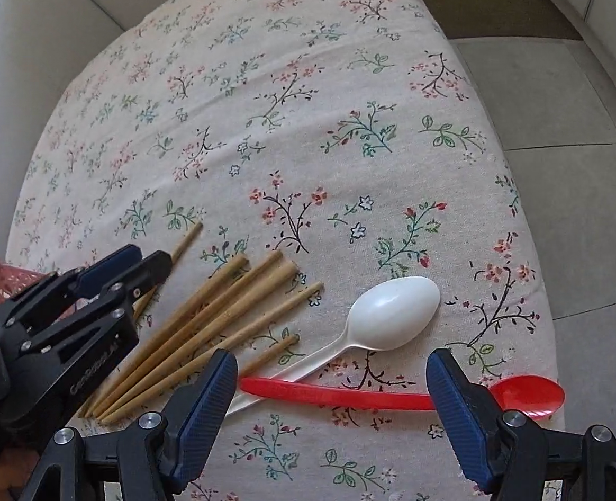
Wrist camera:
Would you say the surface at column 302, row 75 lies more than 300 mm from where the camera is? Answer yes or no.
no
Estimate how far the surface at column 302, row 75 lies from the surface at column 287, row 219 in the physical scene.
128 mm or so.
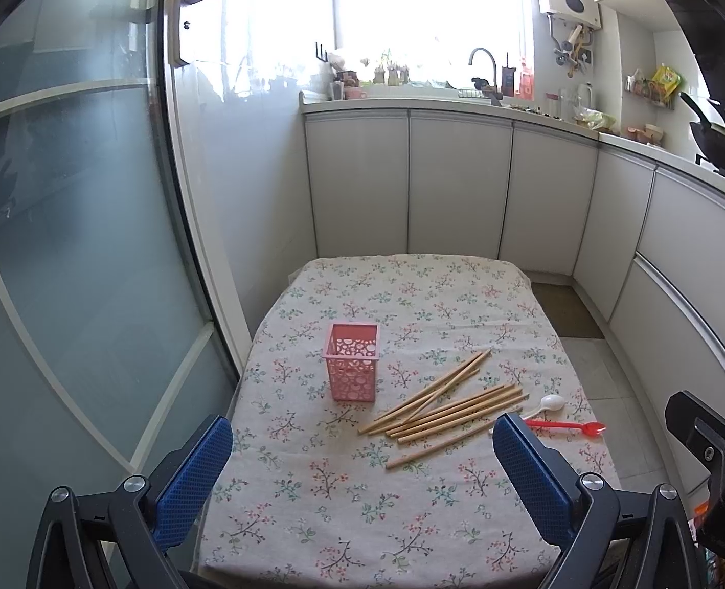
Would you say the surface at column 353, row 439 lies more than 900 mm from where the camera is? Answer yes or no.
no
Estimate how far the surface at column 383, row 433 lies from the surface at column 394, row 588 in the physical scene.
225 mm or so.
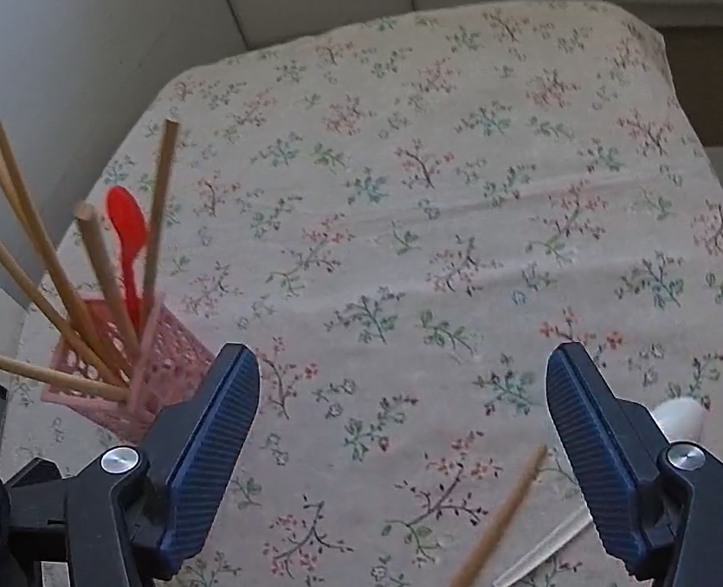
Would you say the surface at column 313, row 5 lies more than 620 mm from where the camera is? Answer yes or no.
yes
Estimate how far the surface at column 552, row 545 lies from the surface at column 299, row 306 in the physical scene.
242 mm or so.
